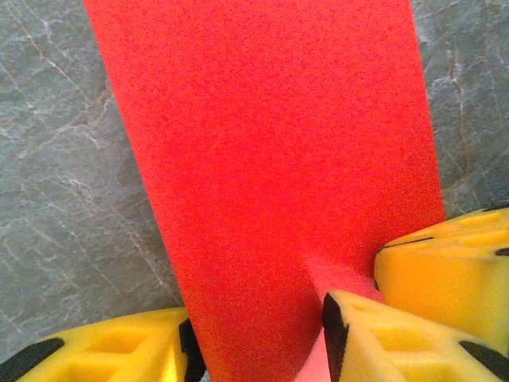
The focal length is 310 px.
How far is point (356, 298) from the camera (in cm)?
8.3
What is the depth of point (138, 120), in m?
0.079
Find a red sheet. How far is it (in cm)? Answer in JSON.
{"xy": [274, 114], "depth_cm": 8.5}
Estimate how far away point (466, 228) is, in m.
0.092
